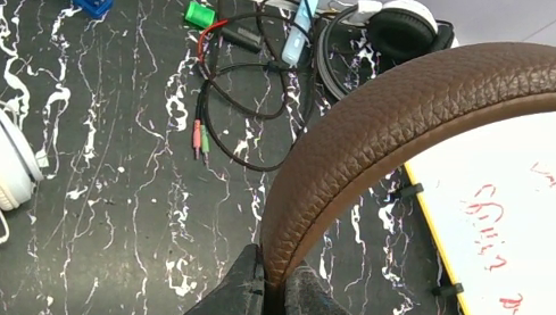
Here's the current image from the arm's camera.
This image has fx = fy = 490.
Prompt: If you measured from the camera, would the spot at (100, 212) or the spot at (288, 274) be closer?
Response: the spot at (288, 274)

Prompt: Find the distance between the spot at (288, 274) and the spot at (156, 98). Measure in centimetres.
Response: around 50.2cm

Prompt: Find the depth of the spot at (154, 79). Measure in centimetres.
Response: around 59.0cm

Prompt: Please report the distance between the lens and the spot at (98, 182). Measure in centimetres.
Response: around 52.6cm

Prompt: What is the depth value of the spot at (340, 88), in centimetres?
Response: around 69.7cm

